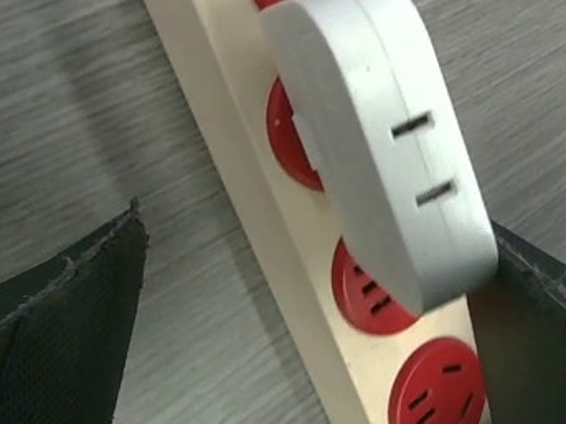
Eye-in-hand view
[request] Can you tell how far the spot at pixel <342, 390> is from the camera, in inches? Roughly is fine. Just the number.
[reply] 7
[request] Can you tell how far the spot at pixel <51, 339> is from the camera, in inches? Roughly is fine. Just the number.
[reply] 4
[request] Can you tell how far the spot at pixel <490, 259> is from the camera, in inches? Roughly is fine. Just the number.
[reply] 5
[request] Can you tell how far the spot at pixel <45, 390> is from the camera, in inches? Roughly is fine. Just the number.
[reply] 4
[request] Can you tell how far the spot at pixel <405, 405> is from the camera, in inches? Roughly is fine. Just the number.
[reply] 7
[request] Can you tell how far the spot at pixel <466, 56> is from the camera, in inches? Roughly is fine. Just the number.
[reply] 9
